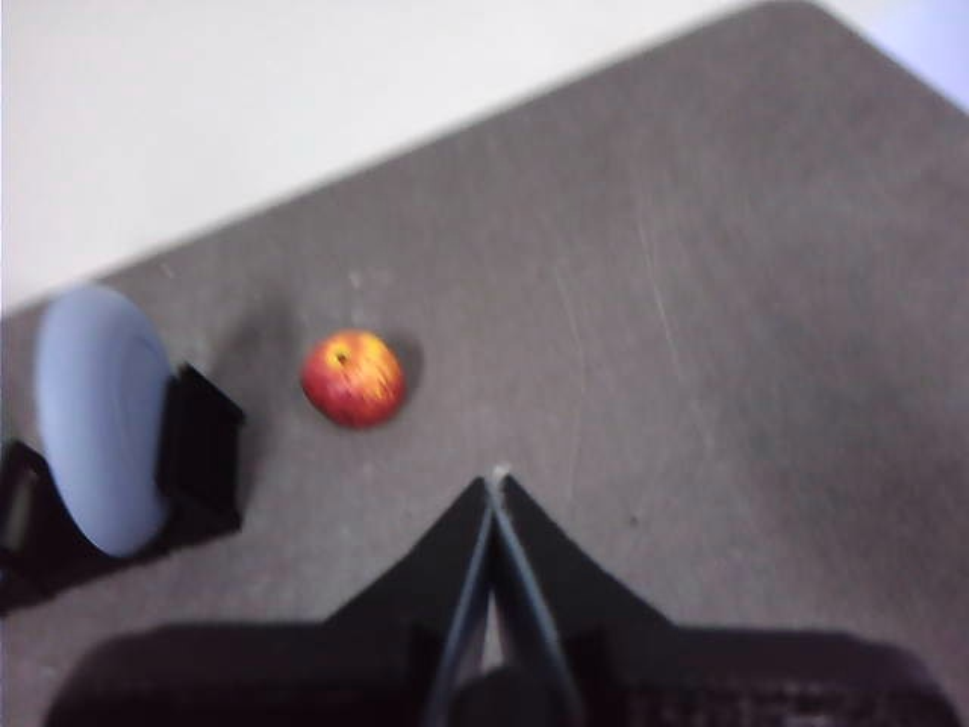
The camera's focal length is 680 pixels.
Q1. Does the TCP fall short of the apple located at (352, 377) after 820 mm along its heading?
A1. no

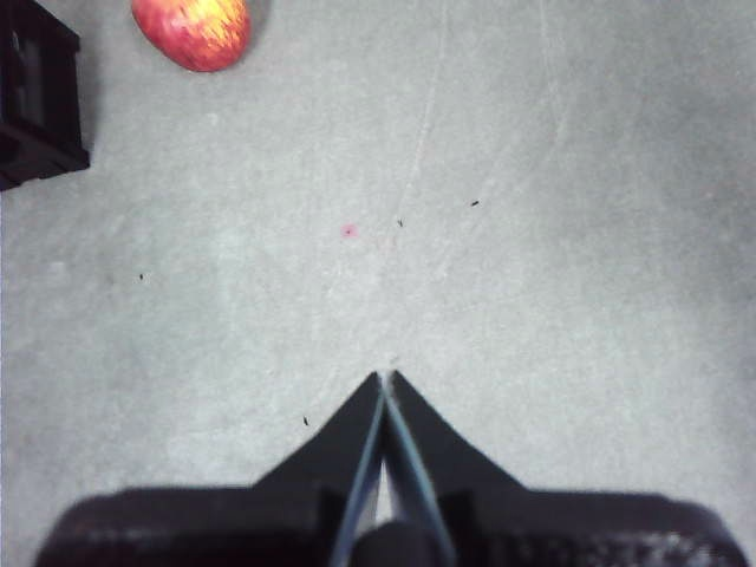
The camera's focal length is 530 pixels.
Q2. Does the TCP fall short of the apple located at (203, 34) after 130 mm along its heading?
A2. yes

